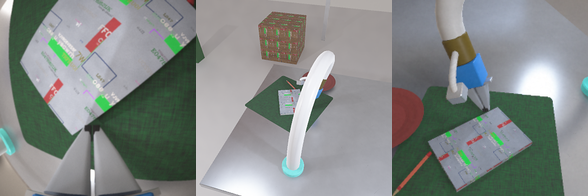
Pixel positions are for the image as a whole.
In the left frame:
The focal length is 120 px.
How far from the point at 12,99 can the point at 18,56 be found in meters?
0.090

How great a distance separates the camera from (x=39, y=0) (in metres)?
0.113

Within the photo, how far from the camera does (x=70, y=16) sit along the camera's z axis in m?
0.097

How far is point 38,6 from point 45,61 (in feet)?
0.311

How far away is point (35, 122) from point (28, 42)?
132 mm

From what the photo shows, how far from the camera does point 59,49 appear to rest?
0.366ft

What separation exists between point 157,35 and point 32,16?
17.2 centimetres

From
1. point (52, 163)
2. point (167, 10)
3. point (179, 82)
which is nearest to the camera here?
point (167, 10)

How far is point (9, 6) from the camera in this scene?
0.447ft

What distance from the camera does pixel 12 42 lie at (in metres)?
0.152

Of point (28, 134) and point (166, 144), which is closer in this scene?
point (166, 144)

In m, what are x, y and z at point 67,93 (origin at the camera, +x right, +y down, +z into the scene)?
(-0.033, -0.005, 0.122)

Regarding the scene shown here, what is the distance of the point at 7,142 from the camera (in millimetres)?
241

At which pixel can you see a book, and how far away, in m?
[103, 51], 0.097 m

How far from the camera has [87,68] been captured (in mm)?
107

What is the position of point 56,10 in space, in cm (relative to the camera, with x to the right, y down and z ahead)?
(-4.6, -10.0, 10.0)

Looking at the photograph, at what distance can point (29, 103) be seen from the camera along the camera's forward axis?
168 millimetres

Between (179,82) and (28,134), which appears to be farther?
(28,134)
